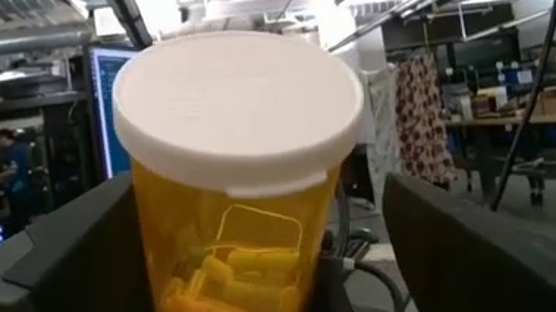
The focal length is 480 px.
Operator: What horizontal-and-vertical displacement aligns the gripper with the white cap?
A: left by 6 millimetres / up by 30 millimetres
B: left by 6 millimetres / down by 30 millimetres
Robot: A
